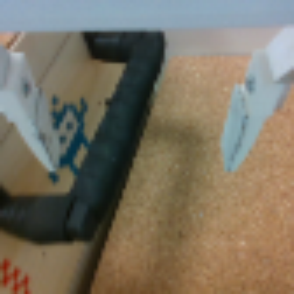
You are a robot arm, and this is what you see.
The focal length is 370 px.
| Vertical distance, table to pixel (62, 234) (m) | 0.148 |
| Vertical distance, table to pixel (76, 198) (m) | 0.154 |
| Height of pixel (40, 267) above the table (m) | 0.067 |
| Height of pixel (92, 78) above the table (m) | 0.118 |
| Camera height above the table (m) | 0.348 |
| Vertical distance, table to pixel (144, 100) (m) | 0.144 |
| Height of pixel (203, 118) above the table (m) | 0.000 |
